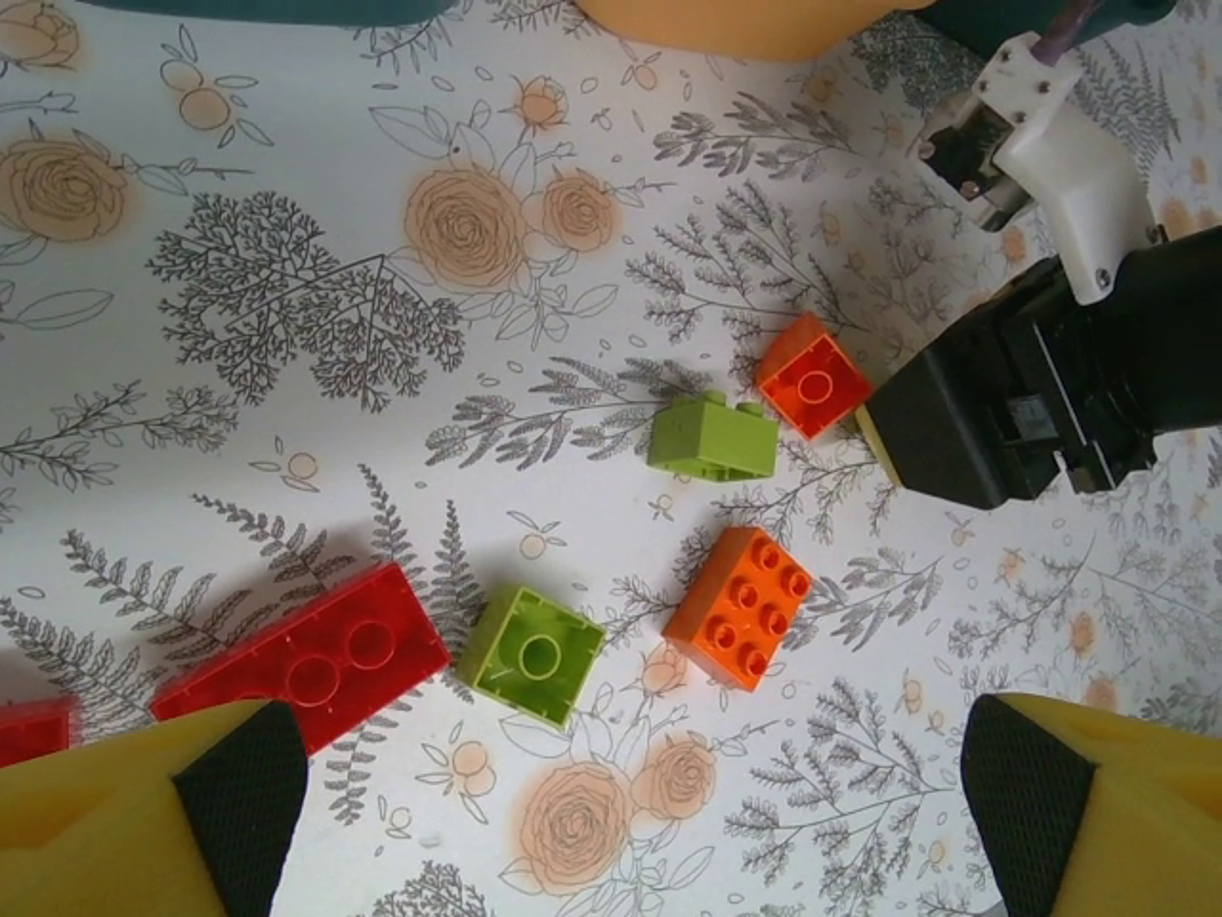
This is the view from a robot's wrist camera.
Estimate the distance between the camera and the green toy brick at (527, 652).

~0.219 m

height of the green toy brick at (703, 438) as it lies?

~0.032 m

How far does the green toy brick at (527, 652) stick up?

~0.023 m

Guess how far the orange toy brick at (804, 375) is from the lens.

~0.276 m

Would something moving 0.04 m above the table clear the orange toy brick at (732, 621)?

yes

